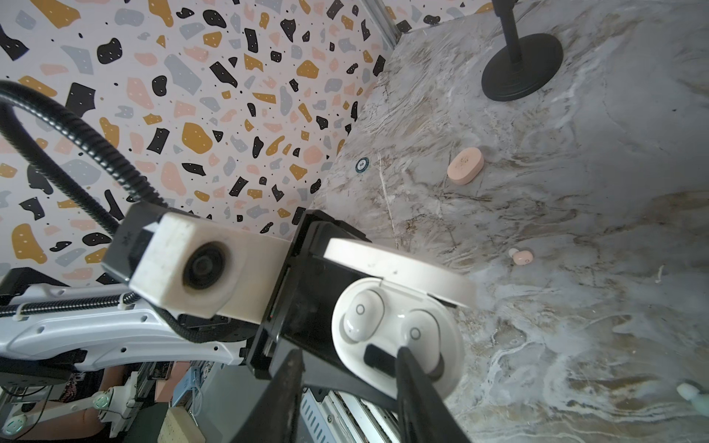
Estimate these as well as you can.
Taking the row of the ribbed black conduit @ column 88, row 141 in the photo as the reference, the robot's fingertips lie below it.
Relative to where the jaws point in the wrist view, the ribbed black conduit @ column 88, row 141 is 6.6 centimeters up.
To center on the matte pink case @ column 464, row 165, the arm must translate right.
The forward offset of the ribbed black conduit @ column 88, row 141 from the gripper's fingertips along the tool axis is 5.7 centimeters.
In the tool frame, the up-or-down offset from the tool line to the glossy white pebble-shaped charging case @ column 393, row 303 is 0.8 centimeters up.
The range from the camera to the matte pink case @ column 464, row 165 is 40.2 centimeters.
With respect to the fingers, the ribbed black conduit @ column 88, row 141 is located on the left.
